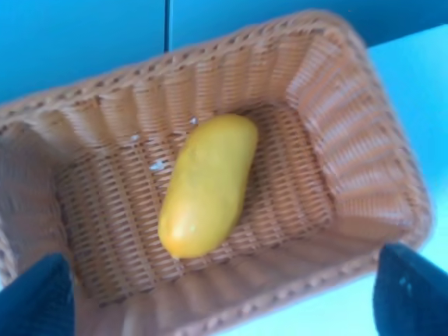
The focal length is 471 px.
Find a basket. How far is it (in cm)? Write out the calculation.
Position in the image: (410, 195)
Edge pixels: (158, 58), (240, 320)
Size in pixels = √((240 − 158)² + (320 − 58)²) = 275 px
Real size ≈ 18.4 cm
Distance from the camera = focal length × real size / size in pixels = 471 × 18.4 / 275 = 31.5 cm
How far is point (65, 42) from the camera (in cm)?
39.4
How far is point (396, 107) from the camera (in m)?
0.448
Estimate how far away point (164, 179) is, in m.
0.394
